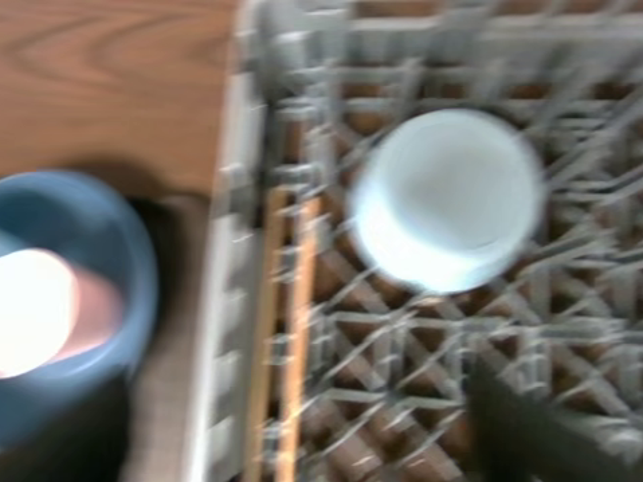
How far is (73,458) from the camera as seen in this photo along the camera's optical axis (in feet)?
0.208

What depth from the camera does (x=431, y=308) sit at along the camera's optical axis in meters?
0.326

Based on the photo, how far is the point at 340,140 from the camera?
1.170ft

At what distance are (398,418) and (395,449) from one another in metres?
0.022

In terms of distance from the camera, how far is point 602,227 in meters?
0.325

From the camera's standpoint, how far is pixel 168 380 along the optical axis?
33.7cm

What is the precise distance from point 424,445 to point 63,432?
292 mm

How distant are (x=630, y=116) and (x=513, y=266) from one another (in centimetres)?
14.2

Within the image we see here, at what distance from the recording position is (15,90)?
15.93 inches

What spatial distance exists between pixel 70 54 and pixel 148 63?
0.084 metres

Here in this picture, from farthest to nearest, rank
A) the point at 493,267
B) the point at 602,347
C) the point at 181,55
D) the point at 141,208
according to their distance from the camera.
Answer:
the point at 181,55 > the point at 141,208 > the point at 602,347 > the point at 493,267

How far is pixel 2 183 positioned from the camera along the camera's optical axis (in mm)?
327

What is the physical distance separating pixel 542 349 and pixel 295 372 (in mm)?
173

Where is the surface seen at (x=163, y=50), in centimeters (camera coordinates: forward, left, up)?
(40.1, 15.1, 18.1)

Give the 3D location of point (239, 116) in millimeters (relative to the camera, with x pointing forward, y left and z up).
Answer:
(274, 53, 80)

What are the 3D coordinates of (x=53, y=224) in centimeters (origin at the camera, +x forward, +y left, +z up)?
(36.1, 23.4, 1.4)

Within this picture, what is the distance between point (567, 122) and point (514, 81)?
0.173ft

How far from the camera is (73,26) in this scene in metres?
0.414

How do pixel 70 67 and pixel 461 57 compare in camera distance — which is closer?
pixel 461 57

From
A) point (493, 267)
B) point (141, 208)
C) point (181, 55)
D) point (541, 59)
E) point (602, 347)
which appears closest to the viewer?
point (493, 267)

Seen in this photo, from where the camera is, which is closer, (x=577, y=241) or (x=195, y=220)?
(x=577, y=241)

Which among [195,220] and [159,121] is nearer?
[195,220]

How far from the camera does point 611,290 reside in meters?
0.317
